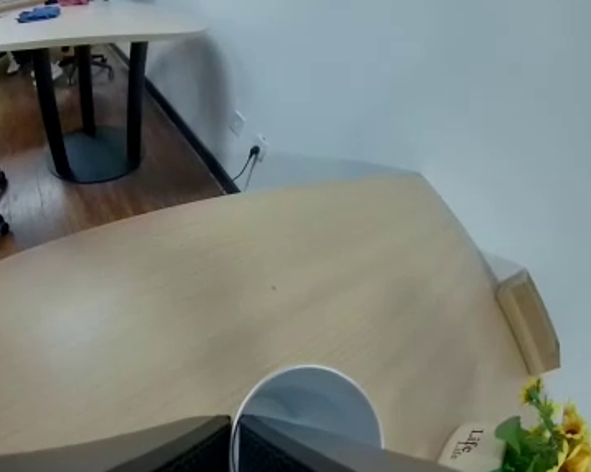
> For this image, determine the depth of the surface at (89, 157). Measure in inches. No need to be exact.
Its depth is about 44 inches.
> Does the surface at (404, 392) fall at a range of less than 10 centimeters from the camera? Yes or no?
No.
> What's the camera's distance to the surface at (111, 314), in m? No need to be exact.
About 0.14 meters.
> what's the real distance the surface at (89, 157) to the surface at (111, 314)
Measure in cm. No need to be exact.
The distance is about 148 centimeters.
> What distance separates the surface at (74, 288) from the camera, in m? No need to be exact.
Roughly 0.14 meters.
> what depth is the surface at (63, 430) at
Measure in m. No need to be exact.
Roughly 0.08 meters.
